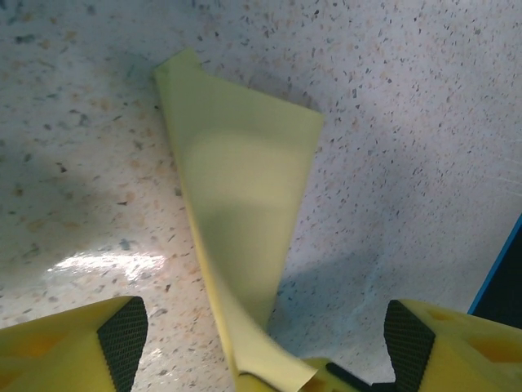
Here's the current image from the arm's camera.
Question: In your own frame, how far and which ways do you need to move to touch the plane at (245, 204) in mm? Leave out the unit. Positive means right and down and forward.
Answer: -9, -8, +51

